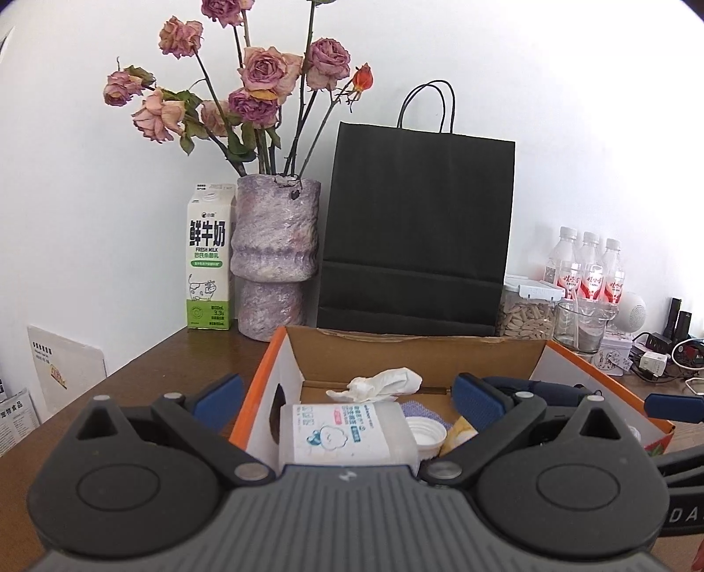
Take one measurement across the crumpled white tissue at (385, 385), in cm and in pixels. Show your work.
Actual size: about 9.5 cm
Endpoints: (332, 399), (421, 377)
Size in the image = sqrt((421 - 332)^2 + (399 - 377)^2) = 92 px
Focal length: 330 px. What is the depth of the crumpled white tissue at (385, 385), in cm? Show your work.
Distance = focal length * actual size / size in the image = 330 * 9.5 / 92 = 34.1 cm
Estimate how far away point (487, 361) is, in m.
0.363
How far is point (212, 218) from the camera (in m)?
0.468
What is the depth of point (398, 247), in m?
0.444
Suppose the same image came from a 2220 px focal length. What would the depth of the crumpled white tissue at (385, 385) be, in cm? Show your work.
Distance = focal length * actual size / size in the image = 2220 * 9.5 / 92 = 229.2 cm
